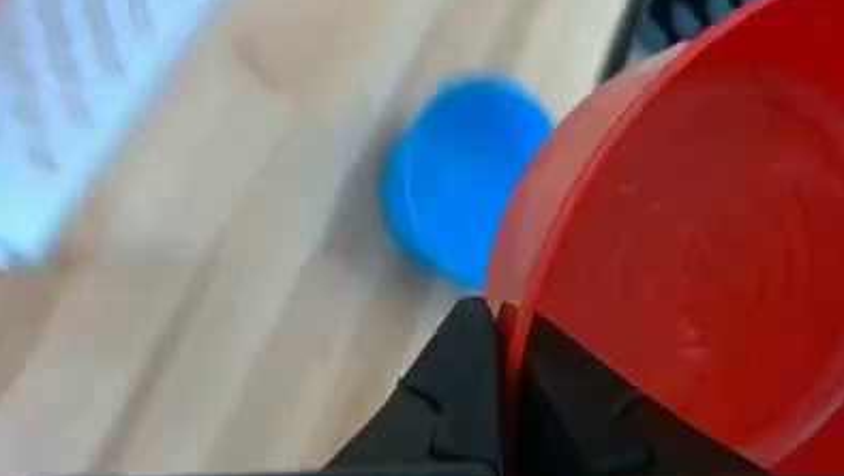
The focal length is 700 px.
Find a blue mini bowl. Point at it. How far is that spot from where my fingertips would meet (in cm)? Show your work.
Where the fingertips would meet: at (507, 334), depth ~ 11.0 cm
Blue mini bowl: at (459, 159), depth ~ 41.9 cm
Ahead = object depth - fingertip depth = 41.9 - 11.0 = 30.9 cm
Right of the fingertips ~ 0.0 cm
Down from the fingertips ~ -5.1 cm
Straight-line distance = sqrt(ahead**2 + right**2 + down**2) = sqrt(30.9**2 + 0.0**2 + (-5.1)**2) = 31.3 cm
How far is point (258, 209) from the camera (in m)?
0.348
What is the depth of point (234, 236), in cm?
34.0
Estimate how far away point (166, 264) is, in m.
0.319
